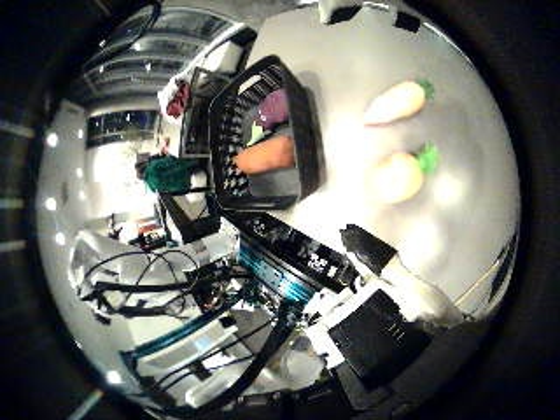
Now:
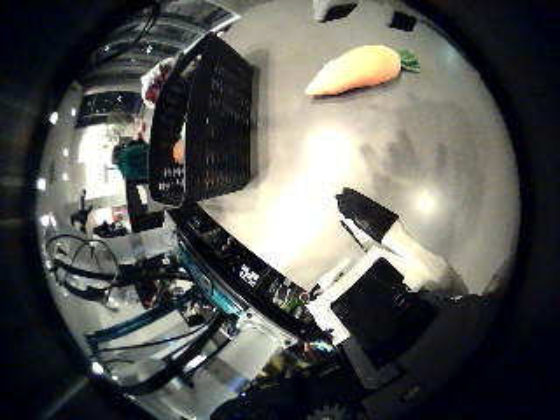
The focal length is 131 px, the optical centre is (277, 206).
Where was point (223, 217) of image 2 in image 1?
[291, 217]
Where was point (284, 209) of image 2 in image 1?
[351, 205]
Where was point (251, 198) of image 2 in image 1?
[321, 199]
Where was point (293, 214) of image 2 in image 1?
[358, 208]
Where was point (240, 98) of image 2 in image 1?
[308, 120]
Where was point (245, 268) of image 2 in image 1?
[315, 257]
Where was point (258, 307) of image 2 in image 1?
[329, 286]
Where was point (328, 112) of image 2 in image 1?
[378, 135]
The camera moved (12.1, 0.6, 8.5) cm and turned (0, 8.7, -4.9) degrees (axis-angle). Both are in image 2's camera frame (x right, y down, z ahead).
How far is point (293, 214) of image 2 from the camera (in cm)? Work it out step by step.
Same point in image 1: (358, 208)
Lens distortion: too large to triangulate
Depth ≈ 23.1 cm
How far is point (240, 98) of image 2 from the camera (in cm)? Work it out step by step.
Same point in image 1: (308, 120)
Lens distortion: too large to triangulate
Depth ≈ 20.5 cm
